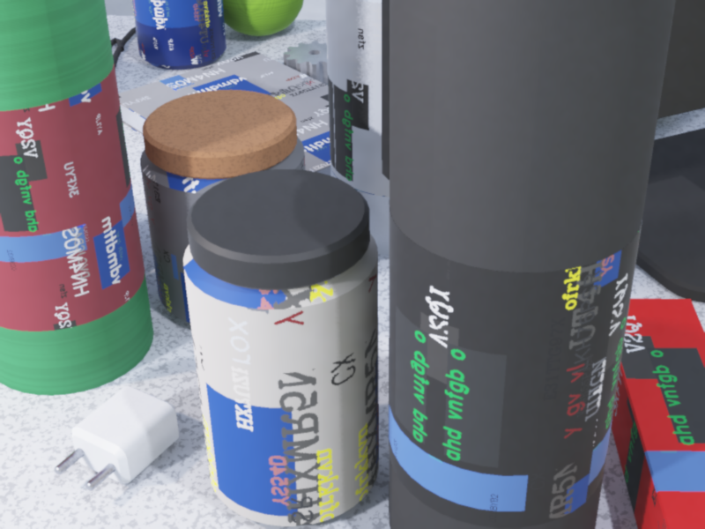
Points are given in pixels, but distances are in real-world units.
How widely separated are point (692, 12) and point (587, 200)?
30.2cm

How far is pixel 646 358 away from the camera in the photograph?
48.8 cm

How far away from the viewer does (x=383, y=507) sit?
46.3 cm

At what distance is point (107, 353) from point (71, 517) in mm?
95

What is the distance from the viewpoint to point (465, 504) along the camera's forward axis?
0.396 meters

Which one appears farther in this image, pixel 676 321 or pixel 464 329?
pixel 676 321

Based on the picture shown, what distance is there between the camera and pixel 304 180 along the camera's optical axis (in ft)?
1.399

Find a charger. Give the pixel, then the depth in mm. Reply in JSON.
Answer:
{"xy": [122, 436], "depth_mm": 470}

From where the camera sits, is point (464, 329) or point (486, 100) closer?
point (486, 100)

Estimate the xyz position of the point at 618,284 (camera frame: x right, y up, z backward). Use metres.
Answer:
(0.089, -0.007, -0.355)

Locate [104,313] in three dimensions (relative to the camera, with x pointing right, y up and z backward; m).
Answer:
(-0.121, -0.024, -0.518)

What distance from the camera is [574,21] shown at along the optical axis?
0.964 feet

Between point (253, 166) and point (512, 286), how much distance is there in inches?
8.53

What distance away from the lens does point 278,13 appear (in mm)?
911

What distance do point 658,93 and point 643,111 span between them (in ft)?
0.038

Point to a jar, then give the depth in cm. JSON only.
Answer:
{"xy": [285, 343], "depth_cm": 39.4}

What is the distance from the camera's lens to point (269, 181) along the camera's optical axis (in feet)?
1.398

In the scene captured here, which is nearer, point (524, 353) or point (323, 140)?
point (524, 353)

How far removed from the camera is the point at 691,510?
408mm
